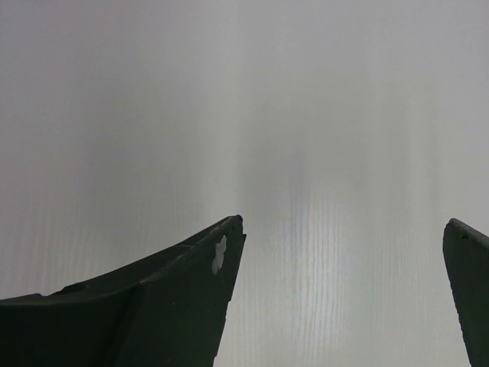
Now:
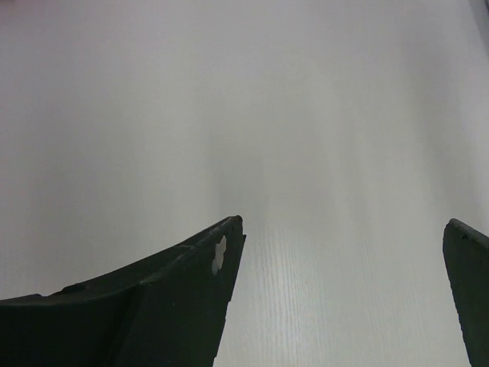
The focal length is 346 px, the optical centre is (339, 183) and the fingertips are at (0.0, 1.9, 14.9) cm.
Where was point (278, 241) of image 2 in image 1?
[316, 230]
